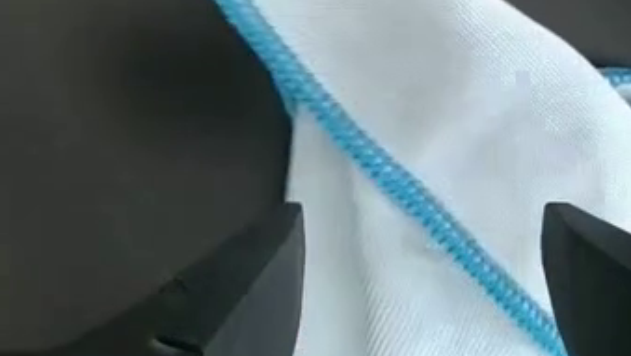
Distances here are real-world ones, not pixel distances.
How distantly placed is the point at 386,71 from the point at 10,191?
105 millimetres

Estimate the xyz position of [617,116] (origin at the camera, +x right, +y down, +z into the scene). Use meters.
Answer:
(0.074, -0.015, 0.141)

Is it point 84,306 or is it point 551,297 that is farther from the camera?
point 84,306

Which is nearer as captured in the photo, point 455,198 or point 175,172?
point 455,198

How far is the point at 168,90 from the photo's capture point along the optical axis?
0.528 feet

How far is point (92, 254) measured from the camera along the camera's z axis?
175 millimetres

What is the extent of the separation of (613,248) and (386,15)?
7.1 centimetres

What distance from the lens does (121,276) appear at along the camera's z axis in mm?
178

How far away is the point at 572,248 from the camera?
90mm

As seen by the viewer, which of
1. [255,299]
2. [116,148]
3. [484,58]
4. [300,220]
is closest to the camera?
[255,299]

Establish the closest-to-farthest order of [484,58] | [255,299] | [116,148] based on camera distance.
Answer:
[255,299] < [484,58] < [116,148]

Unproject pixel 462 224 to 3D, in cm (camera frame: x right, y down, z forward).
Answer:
(3.5, 1.1, 14.0)

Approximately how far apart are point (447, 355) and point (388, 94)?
0.06 meters

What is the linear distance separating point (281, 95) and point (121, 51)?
0.139ft

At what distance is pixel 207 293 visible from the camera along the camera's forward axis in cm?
7.5

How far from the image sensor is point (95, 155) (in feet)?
0.54

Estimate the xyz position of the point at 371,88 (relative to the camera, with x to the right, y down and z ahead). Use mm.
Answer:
(13, -20, 135)

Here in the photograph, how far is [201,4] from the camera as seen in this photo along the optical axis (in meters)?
0.15

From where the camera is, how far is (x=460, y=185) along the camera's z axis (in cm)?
13.9

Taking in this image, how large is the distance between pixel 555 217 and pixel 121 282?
0.413 feet

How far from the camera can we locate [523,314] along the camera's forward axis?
5.44 inches

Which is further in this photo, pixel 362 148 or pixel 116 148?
pixel 116 148

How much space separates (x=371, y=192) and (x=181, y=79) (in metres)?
0.06
